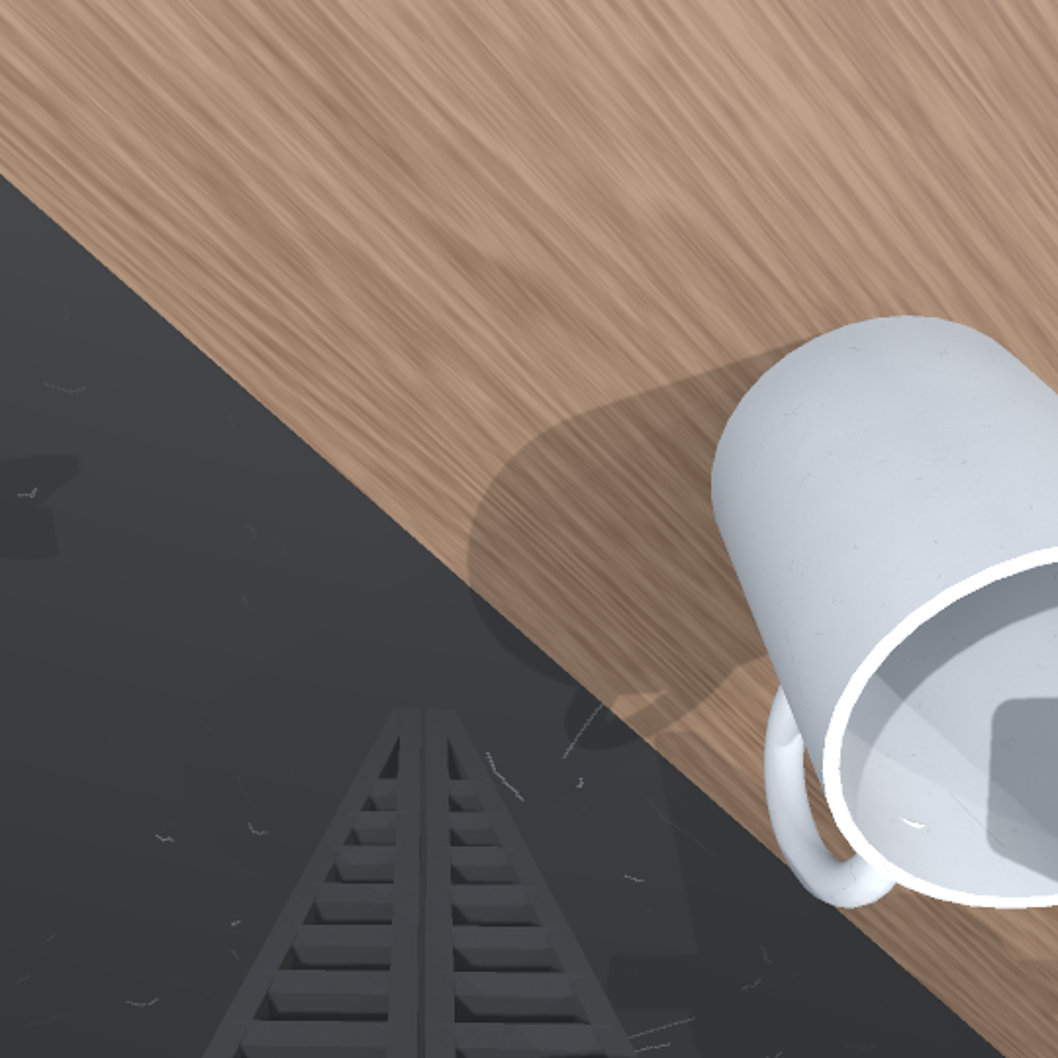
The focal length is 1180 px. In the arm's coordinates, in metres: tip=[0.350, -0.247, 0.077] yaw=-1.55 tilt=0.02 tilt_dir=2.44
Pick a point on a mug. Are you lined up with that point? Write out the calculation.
Mug: at (882, 537)
Where the gripper would land: (435, 349)
Offset right in the image ≈ 0.085 m
Offset up in the image ≈ -0.004 m
Image right, in the arm's axes = (cos(yaw), sin(yaw)) = (cos(-1.55), sin(-1.55)) = (0.021, -1.000)
Image up, in the arm's axes = (-sin(yaw), cos(yaw)) = (1.000, 0.021)
Move = offset right · image right + offset up · image up = 0.085 · (0.021, -1.000) + (-0.004) · (1.000, 0.021) = (-0.002, -0.085) m
Target = tip + move = (0.350, -0.247) + (-0.002, -0.085) = (0.348, -0.332) m
Length of the move = √((-0.002)² + (-0.085)²) = 0.085 m
Lined up (within 0.02 m)? 0.085 ≥ 0.02, so no
